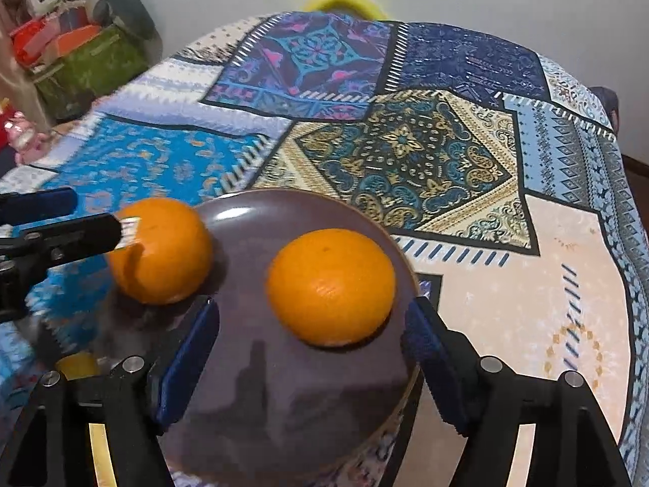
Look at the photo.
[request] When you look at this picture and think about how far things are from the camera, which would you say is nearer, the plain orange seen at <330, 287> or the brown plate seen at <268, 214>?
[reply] plain orange
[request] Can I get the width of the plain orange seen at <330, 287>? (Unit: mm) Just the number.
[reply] 61
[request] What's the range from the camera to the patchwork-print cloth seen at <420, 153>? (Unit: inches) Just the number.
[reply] 9.9
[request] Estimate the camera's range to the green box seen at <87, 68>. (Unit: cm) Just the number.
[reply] 94.5
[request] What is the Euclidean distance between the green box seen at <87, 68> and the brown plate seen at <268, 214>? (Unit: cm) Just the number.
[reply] 134.2
